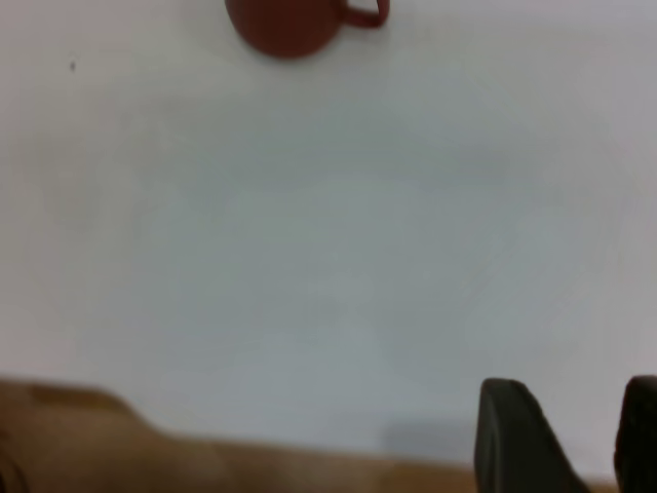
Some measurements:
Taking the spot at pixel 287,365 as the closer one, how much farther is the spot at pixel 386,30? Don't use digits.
Seven centimetres.

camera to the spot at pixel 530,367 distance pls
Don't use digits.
Forty-five centimetres.

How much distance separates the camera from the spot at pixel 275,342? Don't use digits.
Forty-five centimetres.

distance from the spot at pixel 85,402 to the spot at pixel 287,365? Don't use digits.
Fifteen centimetres.

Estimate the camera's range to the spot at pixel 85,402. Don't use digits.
Forty-five centimetres.

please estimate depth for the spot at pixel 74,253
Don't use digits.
Forty-eight centimetres.

